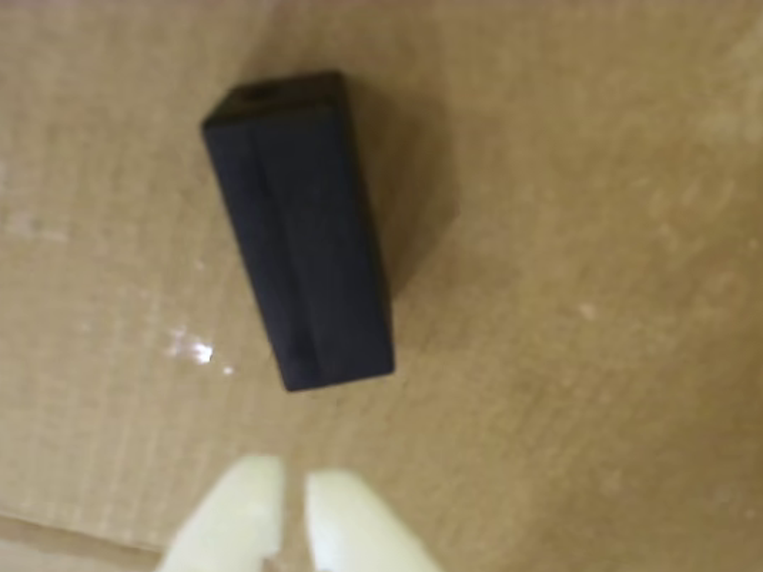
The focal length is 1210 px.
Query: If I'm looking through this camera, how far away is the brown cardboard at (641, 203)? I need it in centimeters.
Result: 15.8 cm
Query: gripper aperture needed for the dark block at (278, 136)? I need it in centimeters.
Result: 1.5 cm
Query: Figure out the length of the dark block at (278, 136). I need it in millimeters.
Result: 36 mm
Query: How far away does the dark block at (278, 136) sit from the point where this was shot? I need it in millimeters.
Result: 125 mm
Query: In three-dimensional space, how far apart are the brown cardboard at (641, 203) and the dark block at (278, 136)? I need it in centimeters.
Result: 5.4 cm
